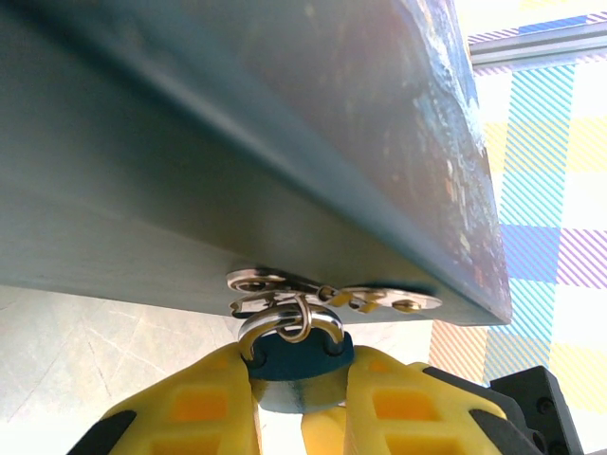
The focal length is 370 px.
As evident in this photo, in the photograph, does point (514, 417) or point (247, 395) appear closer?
point (247, 395)

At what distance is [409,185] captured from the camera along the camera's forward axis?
6.2 centimetres

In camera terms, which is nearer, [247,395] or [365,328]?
[247,395]

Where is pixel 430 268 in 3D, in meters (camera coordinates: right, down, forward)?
(0.024, 0.007, 0.067)

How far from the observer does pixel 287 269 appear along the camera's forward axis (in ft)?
0.214

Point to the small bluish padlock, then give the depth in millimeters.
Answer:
[301,364], 78 millimeters

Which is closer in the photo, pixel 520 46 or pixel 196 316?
pixel 196 316

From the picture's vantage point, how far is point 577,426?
0.537 meters

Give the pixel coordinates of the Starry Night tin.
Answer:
(285, 142)

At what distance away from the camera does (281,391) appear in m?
0.078

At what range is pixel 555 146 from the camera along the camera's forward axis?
593 millimetres

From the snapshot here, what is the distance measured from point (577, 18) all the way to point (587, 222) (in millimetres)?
301

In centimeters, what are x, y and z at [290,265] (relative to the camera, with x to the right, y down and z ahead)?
(-0.1, 0.6, 6.3)

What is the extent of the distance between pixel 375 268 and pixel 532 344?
646 millimetres

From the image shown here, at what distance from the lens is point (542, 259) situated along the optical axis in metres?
0.584

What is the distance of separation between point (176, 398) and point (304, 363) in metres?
0.026

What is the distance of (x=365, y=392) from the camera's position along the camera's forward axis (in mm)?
69

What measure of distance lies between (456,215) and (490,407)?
0.039 m

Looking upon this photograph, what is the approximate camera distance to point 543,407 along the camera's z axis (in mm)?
138
